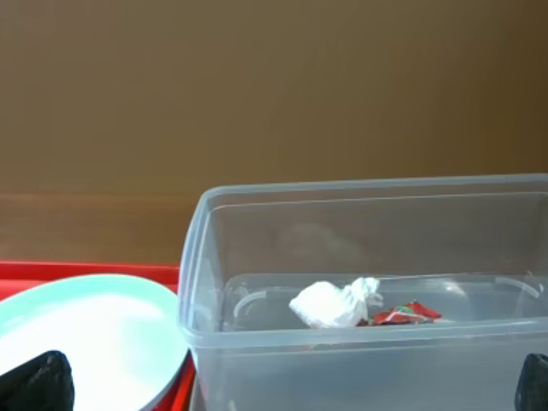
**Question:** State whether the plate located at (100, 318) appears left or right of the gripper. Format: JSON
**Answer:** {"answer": "left"}

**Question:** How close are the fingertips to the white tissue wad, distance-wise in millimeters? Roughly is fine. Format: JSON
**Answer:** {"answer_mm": 271}

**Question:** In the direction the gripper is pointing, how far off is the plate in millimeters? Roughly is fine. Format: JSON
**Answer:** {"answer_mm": 239}

